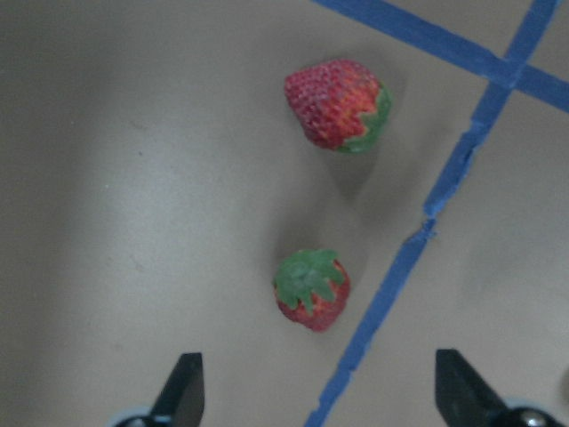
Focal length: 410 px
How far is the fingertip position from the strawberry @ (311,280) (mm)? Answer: 32 millimetres.
